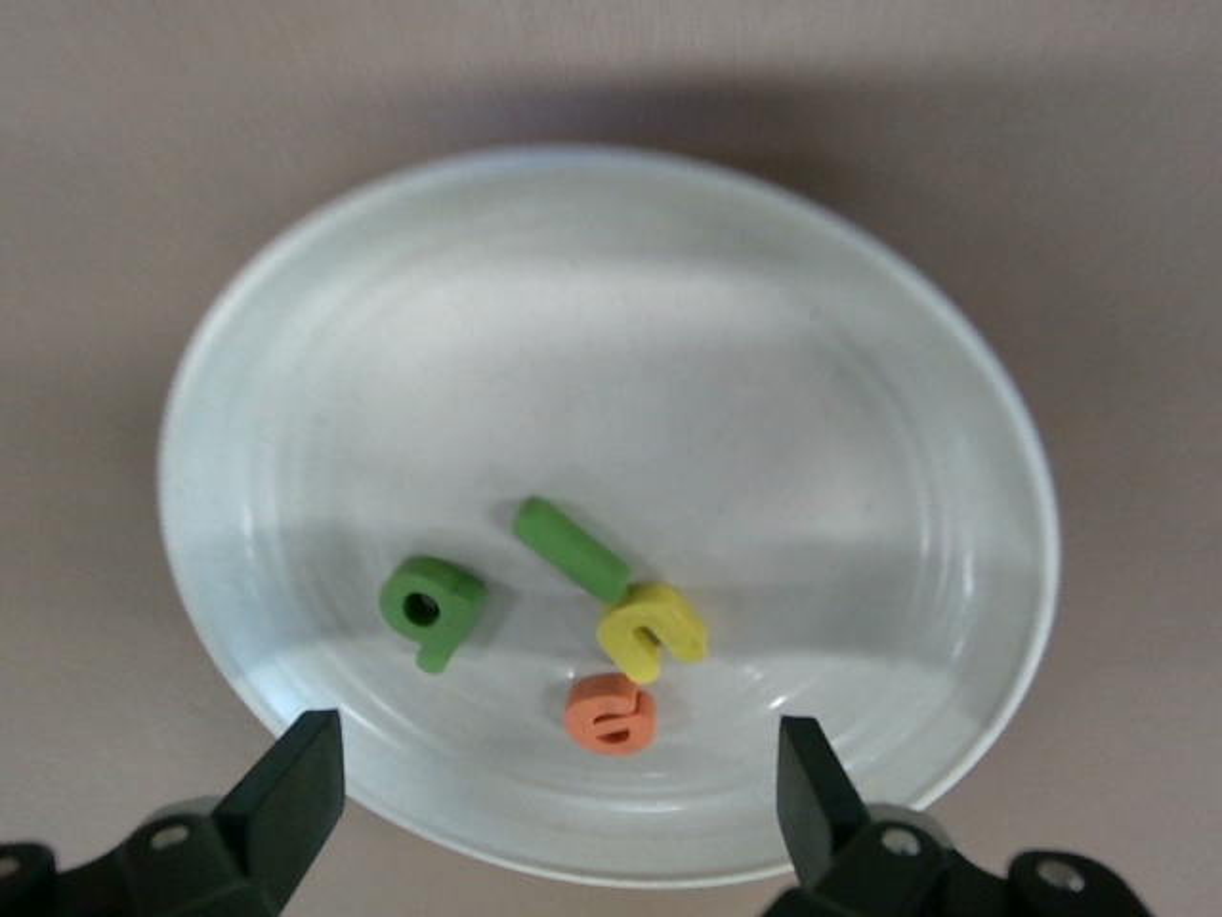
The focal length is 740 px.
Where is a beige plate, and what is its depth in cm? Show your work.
Location: (764, 323)
Edge pixels: (161, 518), (1058, 518)
Apparent span = 1058 - 161 = 897 px
Real span ≈ 19.0 cm
Depth = focal length · real span / apparent span = 740 · 19.0 / 897 = 15.7 cm
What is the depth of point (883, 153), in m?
0.139
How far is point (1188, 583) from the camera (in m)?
0.174
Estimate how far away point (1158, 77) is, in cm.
12.8
